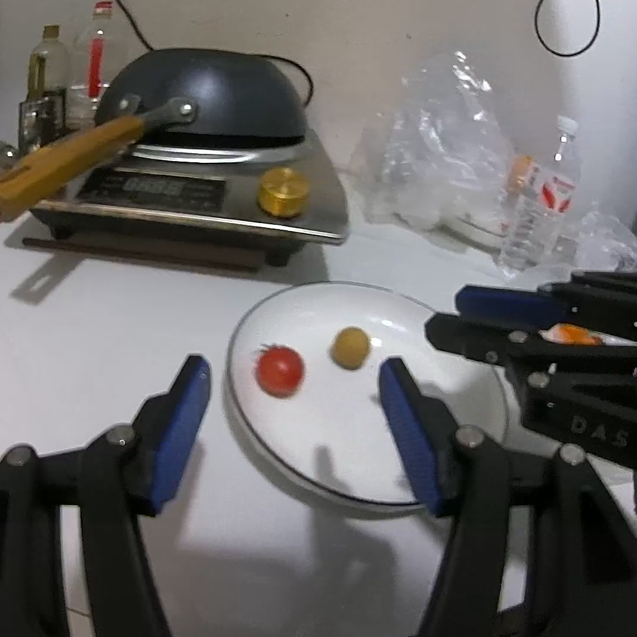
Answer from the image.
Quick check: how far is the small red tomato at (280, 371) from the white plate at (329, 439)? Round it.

2 inches.

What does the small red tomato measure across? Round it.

1 inch.

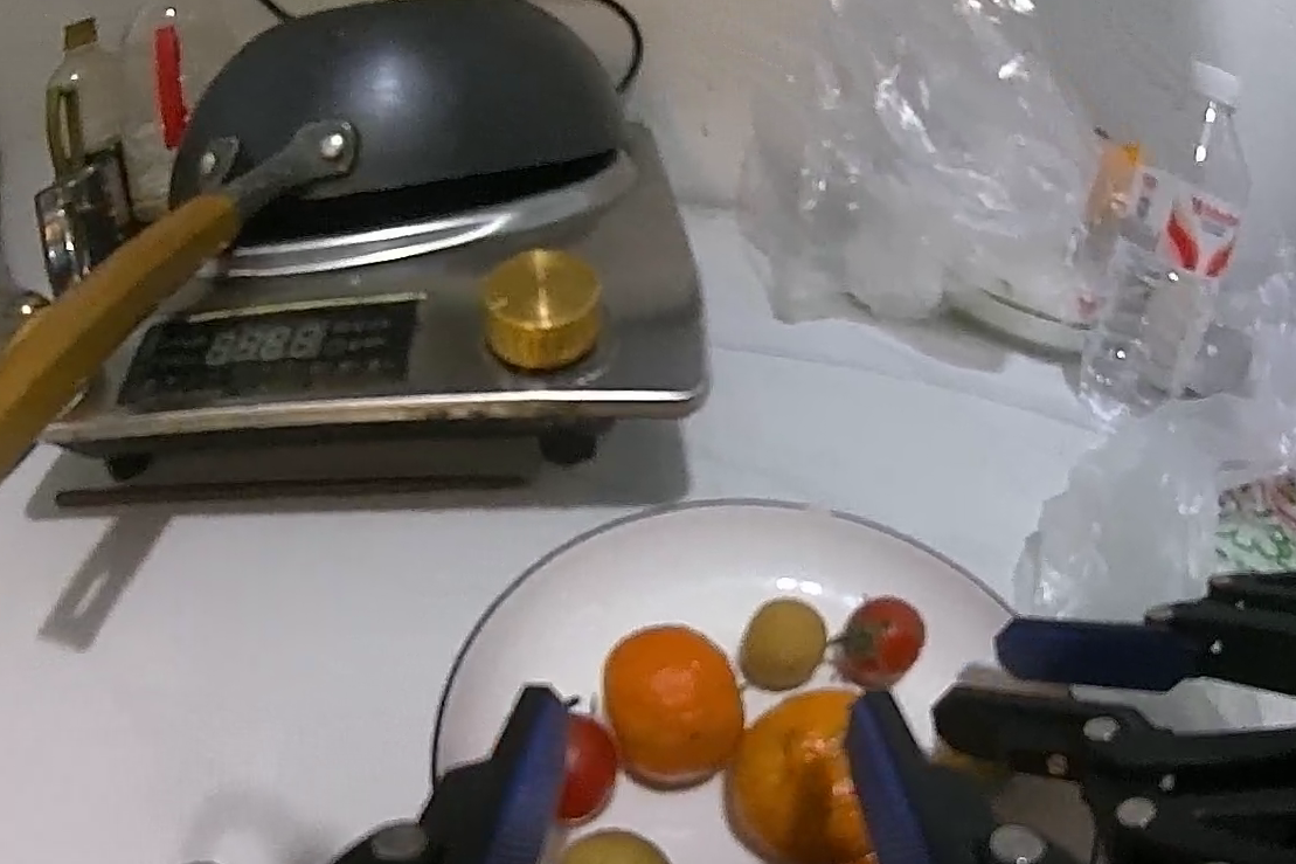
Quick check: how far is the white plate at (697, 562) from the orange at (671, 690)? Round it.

3 inches.

